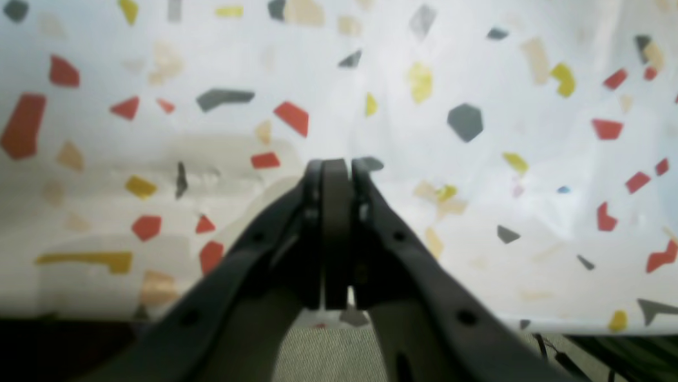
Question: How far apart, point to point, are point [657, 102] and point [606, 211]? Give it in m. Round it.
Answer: 0.05 metres.

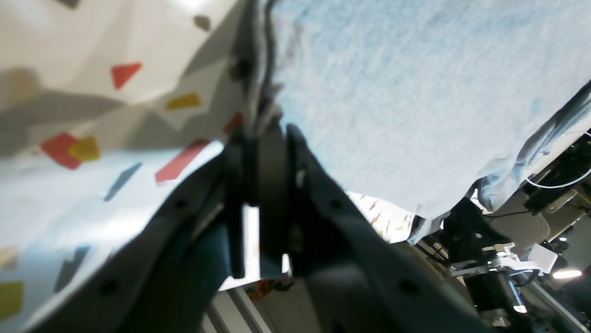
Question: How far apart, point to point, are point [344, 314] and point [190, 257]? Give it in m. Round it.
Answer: 0.04 metres.

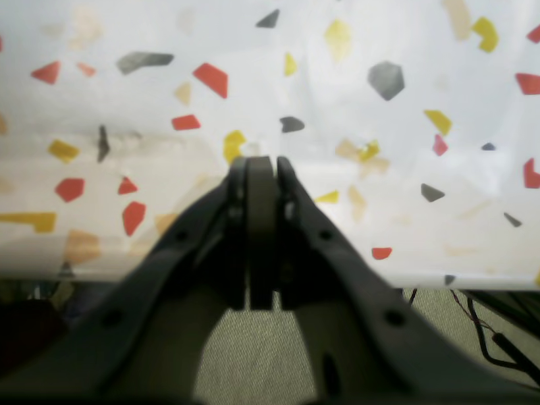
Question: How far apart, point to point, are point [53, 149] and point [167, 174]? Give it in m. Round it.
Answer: 0.04 metres.

